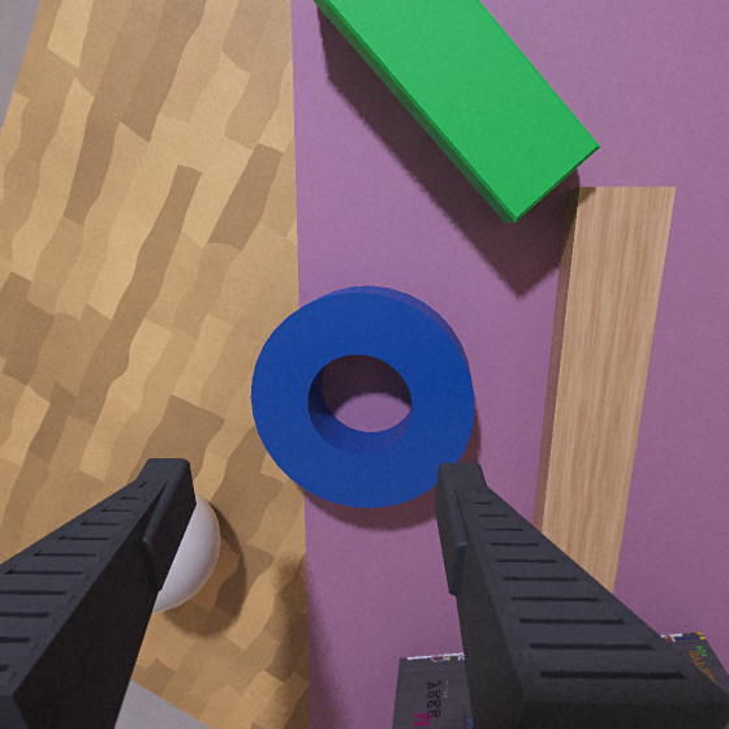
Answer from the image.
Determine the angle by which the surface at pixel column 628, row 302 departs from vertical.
90 deg
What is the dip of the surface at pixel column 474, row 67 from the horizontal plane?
0 deg
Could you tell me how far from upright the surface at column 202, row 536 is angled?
10 deg
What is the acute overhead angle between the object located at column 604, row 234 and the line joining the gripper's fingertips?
90 deg
